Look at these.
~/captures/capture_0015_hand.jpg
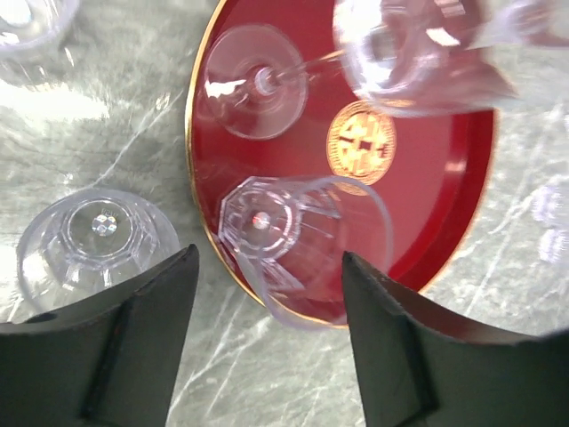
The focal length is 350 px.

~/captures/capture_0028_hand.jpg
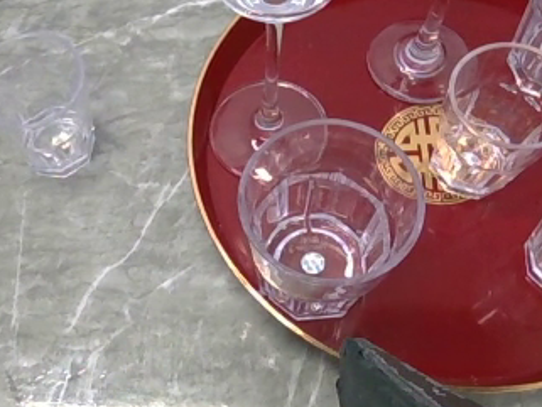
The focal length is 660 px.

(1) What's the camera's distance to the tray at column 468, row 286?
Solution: 15.3 in
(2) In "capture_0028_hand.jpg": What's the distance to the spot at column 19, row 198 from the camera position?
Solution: 15.9 in
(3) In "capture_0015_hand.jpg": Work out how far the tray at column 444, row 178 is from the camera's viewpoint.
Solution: 13.7 in
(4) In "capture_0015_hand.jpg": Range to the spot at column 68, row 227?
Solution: 7.9 in
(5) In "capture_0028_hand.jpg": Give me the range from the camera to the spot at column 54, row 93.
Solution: 16.4 in
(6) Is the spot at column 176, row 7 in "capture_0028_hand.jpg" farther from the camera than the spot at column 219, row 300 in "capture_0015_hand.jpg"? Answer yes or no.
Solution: yes
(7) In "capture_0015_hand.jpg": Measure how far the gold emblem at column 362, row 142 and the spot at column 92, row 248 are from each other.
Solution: 8.4 in
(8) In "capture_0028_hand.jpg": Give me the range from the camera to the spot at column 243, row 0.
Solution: 11.8 in
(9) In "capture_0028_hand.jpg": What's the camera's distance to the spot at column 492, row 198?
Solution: 16.3 in
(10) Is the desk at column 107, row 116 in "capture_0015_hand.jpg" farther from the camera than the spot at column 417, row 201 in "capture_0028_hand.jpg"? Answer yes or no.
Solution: no
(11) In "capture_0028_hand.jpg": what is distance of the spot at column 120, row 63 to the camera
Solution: 17.8 in
